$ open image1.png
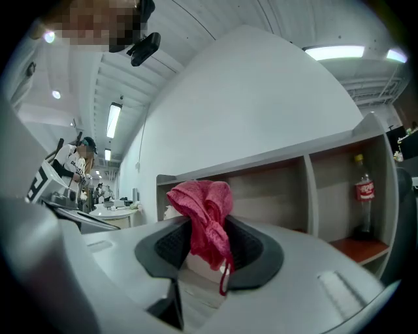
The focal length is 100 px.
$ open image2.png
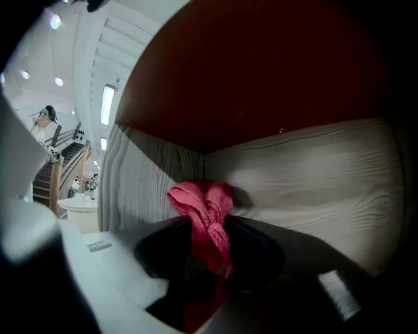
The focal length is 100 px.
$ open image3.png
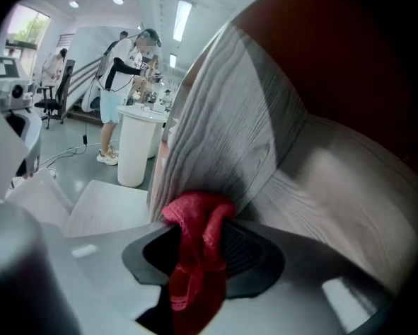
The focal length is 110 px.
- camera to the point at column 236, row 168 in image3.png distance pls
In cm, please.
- The point at column 236, row 168 in image3.png is at a depth of 10.7 cm.
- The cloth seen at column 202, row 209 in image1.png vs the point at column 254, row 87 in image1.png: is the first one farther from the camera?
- No
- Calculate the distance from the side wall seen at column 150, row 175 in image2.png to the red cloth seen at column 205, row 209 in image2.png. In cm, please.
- The side wall seen at column 150, row 175 in image2.png and the red cloth seen at column 205, row 209 in image2.png sit about 6.5 cm from each other.
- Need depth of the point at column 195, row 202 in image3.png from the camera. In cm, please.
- The range from the camera to the point at column 195, row 202 in image3.png is 9.6 cm.
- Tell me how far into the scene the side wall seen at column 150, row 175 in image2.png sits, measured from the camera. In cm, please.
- The distance from the camera to the side wall seen at column 150, row 175 in image2.png is 9.5 cm.
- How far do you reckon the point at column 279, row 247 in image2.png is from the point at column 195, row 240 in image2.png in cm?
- The point at column 279, row 247 in image2.png and the point at column 195, row 240 in image2.png are 7.6 cm apart.
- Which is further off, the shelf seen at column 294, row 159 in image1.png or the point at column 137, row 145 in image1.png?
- Checking the shelf seen at column 294, row 159 in image1.png against the point at column 137, row 145 in image1.png, the farther from the camera turns out to be the point at column 137, row 145 in image1.png.
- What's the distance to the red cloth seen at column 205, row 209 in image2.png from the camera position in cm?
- The depth at the red cloth seen at column 205, row 209 in image2.png is 8.3 cm.
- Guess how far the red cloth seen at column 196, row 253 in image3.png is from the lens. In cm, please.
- The camera sees the red cloth seen at column 196, row 253 in image3.png at a depth of 7.9 cm.
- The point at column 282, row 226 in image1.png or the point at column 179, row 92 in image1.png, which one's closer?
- Looking at the point at column 179, row 92 in image1.png and the point at column 282, row 226 in image1.png, the camera sits closer to the point at column 282, row 226 in image1.png.
